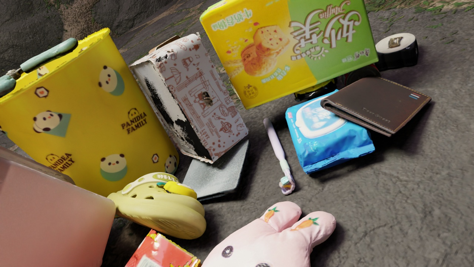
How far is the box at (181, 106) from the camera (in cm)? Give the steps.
Endpoints: (159, 47), (220, 157)
Real size ~ 21.6 cm
Size in pixels = sqrt((220 - 159)**2 + (157 - 47)**2) = 126 px
Focal length ~ 340 px
Depth = focal length * real size / size in pixels = 340 * 21.6 / 126 = 58.3 cm
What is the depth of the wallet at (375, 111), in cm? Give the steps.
Endpoints: (320, 104), (430, 98)
Real size ~ 14.2 cm
Size in pixels = sqrt((430 - 320)**2 + (104 - 98)**2) = 110 px
Depth = focal length * real size / size in pixels = 340 * 14.2 / 110 = 43.9 cm
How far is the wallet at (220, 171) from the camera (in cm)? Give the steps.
Endpoints: (182, 183), (244, 160)
Real size ~ 10.2 cm
Size in pixels = sqrt((244 - 182)**2 + (183 - 160)**2) = 66 px
Depth = focal length * real size / size in pixels = 340 * 10.2 / 66 = 52.5 cm
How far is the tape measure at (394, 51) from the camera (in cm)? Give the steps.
Endpoints: (376, 51), (418, 51)
Real size ~ 6.9 cm
Size in pixels = 418 - 376 = 42 px
Depth = focal length * real size / size in pixels = 340 * 6.9 / 42 = 55.9 cm
